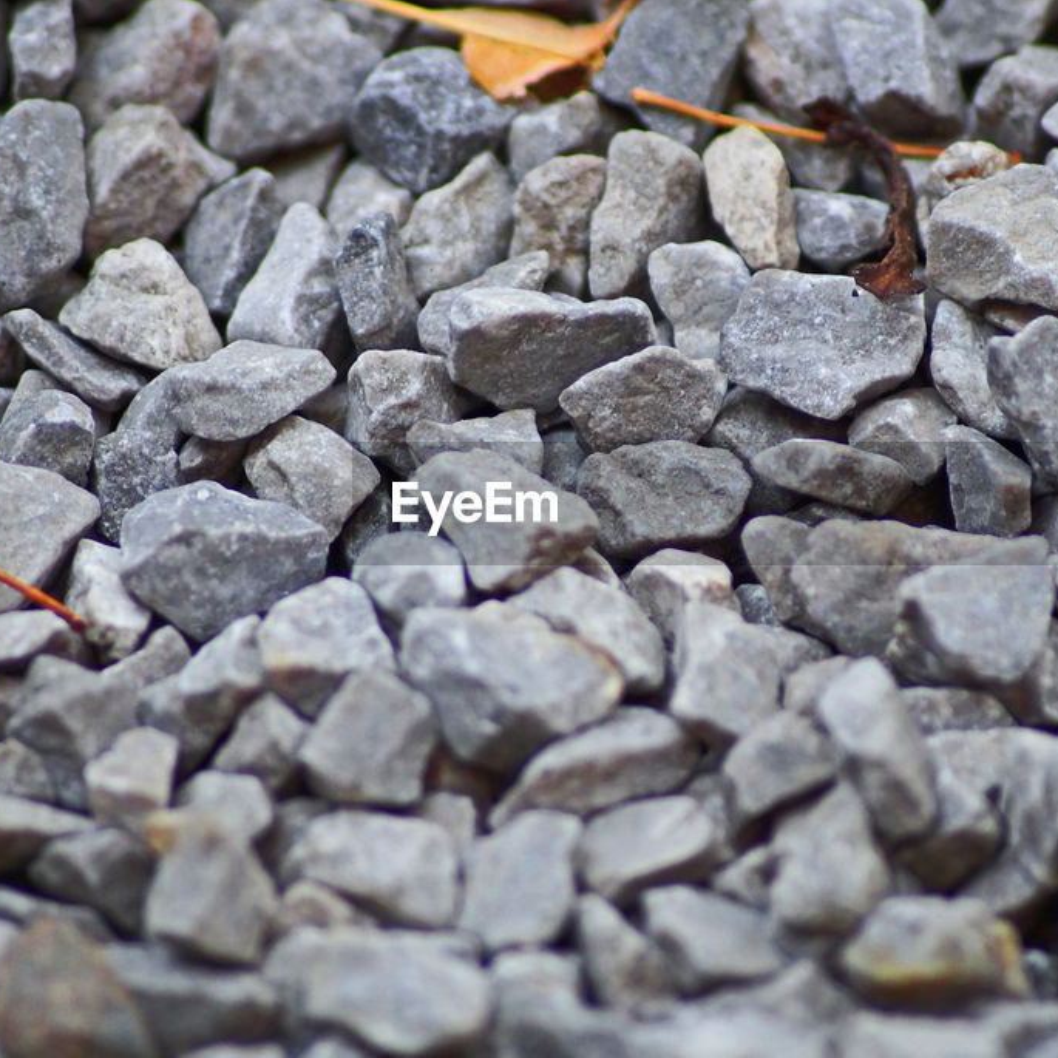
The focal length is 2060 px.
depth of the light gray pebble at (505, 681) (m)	0.24
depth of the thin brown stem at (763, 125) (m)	0.32
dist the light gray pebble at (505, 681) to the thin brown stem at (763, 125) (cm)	12
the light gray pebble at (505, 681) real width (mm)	19
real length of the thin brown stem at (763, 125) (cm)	5
